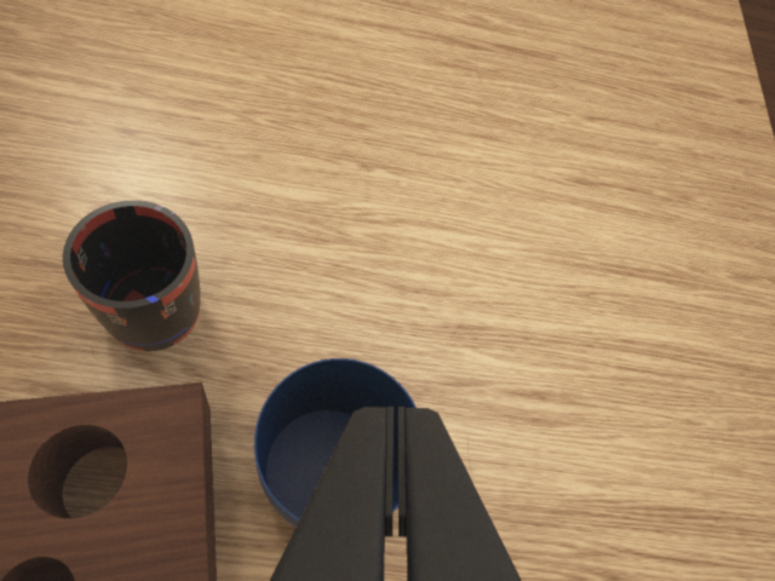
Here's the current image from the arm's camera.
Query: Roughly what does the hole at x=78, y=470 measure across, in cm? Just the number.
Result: 5.1
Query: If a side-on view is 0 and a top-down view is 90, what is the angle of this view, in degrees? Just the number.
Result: 62
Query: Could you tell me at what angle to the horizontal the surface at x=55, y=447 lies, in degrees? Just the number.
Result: 90
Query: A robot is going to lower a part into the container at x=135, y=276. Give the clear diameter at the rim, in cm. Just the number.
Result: 6.8
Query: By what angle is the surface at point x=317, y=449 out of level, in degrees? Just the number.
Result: 0
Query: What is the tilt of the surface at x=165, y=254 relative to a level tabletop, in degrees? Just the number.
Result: 86
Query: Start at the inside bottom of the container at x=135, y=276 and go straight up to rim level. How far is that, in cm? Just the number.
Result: 8.1
